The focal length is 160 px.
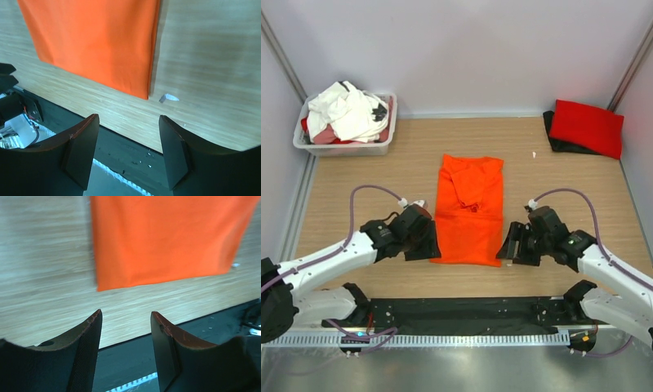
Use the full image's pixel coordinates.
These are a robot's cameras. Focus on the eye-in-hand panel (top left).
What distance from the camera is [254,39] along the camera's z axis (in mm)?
114

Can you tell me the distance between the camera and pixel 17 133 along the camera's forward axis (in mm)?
720

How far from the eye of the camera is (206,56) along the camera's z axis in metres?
0.14

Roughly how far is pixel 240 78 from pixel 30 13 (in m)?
0.27

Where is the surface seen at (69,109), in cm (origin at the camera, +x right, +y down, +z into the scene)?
(-12.8, 2.5, 33.3)

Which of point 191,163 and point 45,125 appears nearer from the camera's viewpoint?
point 191,163

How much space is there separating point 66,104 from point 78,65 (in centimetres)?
13.8

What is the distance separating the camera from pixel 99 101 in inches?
10.18

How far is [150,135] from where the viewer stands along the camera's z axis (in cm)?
22.5

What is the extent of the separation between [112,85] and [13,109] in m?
0.37

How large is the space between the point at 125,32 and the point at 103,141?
0.689 feet

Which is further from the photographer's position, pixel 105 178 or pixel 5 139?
pixel 5 139

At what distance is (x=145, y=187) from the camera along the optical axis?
0.29 meters

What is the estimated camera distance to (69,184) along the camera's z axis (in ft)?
0.26

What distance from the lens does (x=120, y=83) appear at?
0.19 metres

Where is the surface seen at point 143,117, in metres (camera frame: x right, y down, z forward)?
(0.018, 0.026, 0.216)

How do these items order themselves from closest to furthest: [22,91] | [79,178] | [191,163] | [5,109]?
[191,163], [79,178], [5,109], [22,91]
